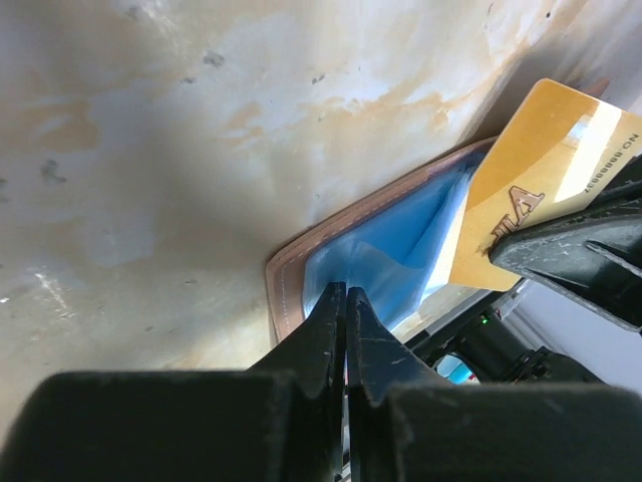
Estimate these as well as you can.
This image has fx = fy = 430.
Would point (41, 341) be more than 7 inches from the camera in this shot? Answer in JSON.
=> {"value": false}
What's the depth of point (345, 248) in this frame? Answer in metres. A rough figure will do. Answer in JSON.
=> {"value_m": 0.13}
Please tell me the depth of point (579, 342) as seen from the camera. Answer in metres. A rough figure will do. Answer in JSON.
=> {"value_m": 0.70}
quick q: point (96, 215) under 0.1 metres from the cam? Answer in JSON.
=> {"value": true}
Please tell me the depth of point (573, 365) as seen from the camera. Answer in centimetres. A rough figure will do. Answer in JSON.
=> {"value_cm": 40}
